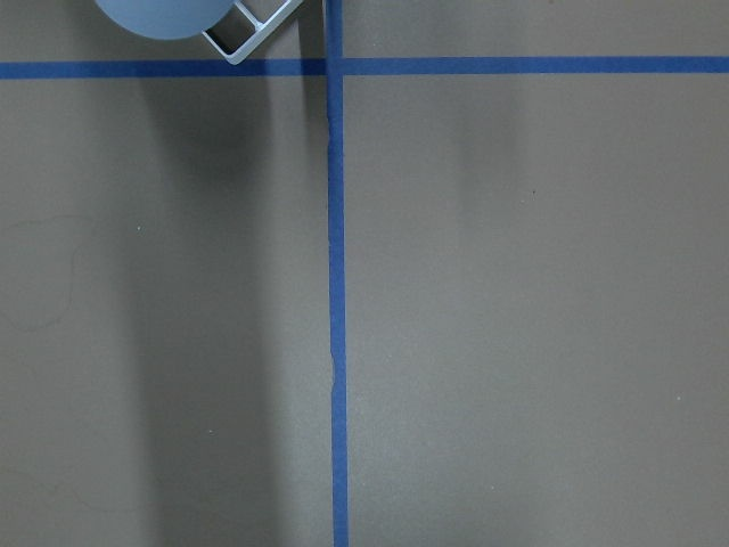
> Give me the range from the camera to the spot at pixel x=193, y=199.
0.333 metres
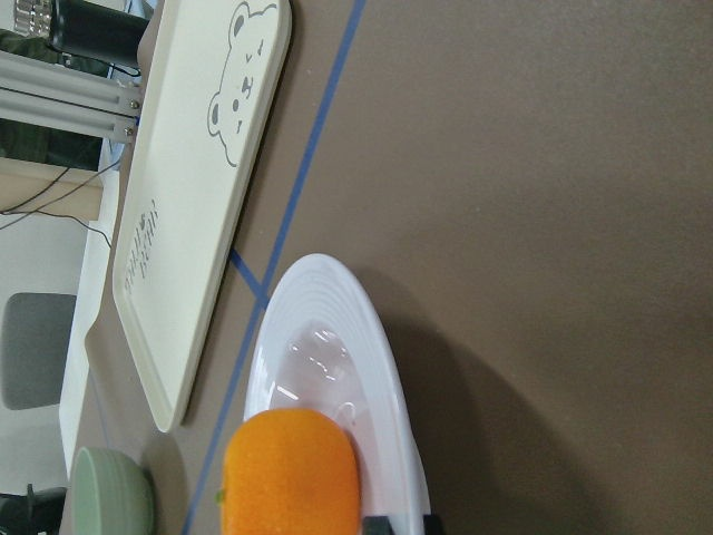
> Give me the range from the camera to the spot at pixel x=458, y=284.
0.210 metres
